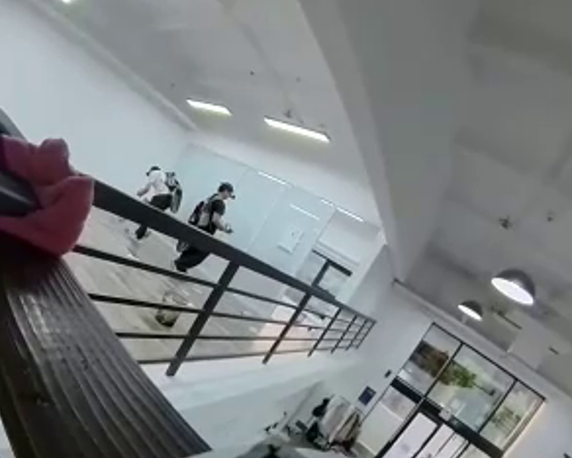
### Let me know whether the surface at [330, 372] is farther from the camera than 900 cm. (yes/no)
no

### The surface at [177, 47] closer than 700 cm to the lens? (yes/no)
yes

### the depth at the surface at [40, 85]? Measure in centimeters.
From the lens, the surface at [40, 85] is about 425 cm away.

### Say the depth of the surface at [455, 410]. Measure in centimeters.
From the viewpoint of this photo, the surface at [455, 410] is 574 cm away.

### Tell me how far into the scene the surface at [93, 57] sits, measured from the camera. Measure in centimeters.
The range from the camera to the surface at [93, 57] is 476 cm.

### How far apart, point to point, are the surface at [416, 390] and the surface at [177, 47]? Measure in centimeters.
In the real scene, the surface at [416, 390] and the surface at [177, 47] are separated by 914 cm, point to point.

